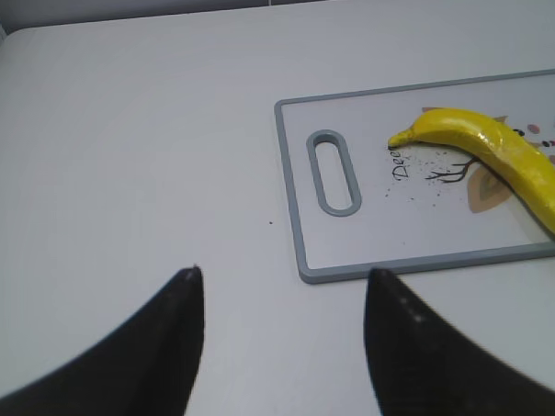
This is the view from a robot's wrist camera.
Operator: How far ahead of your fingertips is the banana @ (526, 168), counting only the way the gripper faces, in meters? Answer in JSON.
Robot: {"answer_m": 0.274}
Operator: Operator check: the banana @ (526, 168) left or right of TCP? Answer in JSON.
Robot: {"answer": "right"}
